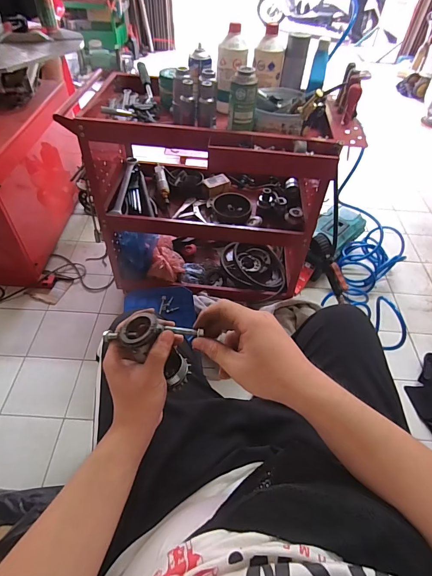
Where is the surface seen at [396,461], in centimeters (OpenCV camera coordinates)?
(16.7, 16.1, 32.8)

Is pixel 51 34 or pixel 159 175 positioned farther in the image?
pixel 51 34

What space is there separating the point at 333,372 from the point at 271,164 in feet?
3.12

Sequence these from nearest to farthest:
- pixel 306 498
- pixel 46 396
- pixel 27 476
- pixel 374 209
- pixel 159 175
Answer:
pixel 306 498 → pixel 27 476 → pixel 46 396 → pixel 159 175 → pixel 374 209

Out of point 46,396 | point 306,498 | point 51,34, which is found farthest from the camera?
point 51,34

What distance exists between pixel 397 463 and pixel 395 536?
5.8 centimetres

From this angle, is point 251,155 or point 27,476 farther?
point 251,155

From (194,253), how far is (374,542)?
127.9 cm

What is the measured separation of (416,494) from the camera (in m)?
0.33

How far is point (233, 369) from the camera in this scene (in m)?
0.37

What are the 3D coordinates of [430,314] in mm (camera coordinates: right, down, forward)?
(932, 113, 1518)

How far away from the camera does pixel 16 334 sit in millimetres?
1279

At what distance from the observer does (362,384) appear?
568 mm

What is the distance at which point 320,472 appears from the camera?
0.40 meters

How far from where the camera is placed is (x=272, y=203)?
1196mm

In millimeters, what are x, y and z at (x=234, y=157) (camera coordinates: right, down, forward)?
(69, -498, 1303)

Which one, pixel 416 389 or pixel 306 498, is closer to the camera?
pixel 306 498

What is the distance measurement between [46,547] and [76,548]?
0.03 meters

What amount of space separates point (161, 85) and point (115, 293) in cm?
79.5

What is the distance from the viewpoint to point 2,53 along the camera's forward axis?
129.4 cm

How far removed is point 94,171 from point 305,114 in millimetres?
608

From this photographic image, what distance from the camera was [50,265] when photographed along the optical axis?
4.962 ft

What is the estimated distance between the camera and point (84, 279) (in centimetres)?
149.3
